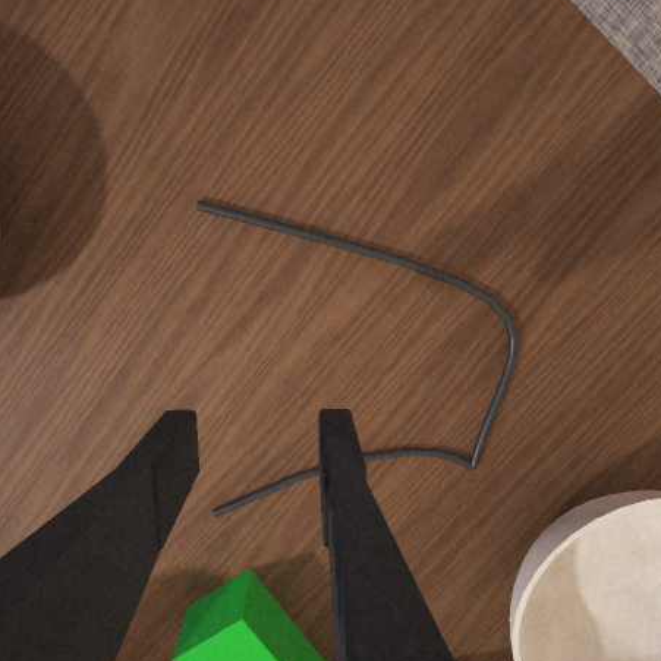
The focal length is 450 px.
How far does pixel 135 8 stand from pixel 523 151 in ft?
0.592

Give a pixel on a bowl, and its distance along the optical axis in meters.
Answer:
(625,616), 0.261 meters

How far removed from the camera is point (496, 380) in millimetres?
233

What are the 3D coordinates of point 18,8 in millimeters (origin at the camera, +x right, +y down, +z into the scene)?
(-130, -134, 187)

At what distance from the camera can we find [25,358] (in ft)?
0.705

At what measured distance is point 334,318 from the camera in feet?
0.727

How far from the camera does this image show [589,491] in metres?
0.249

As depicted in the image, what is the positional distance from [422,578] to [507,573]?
48mm

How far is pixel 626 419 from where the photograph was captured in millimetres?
242

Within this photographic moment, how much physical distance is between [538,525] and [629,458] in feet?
0.198

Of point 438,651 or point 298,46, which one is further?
point 298,46

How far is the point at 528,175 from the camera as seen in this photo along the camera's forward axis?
0.215 metres

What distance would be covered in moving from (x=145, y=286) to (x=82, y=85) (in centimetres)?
8.9

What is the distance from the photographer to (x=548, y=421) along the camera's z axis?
0.240 meters

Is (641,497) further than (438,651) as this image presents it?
Yes

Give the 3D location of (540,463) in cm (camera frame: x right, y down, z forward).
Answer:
(11.2, 7.2, 24.4)

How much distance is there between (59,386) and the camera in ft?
0.717
